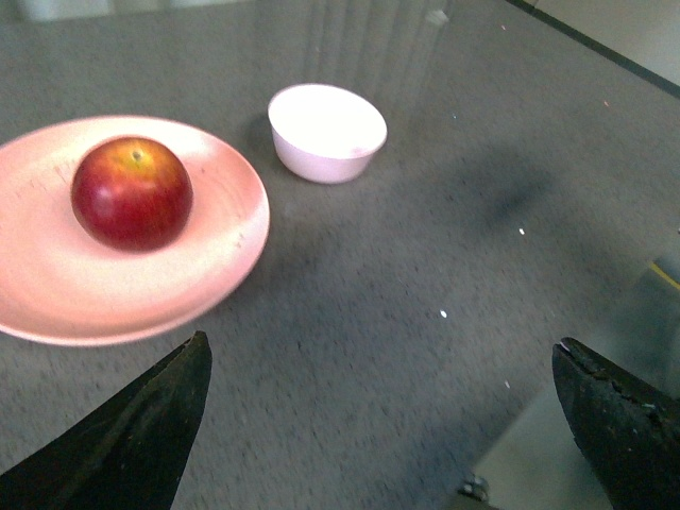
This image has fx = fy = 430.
In terms of depth, which comes first from the camera: the spot at <524, 336> or the spot at <201, 487>?
The spot at <201, 487>
The spot at <304, 270> and the spot at <430, 154>: which one is nearer to the camera?
The spot at <304, 270>
is the camera less than 79 centimeters away from the spot at <194, 252>
Write 1 for yes and 0 for no.
1
What's the depth of the spot at <609, 194> in this frame?
51.1 centimeters
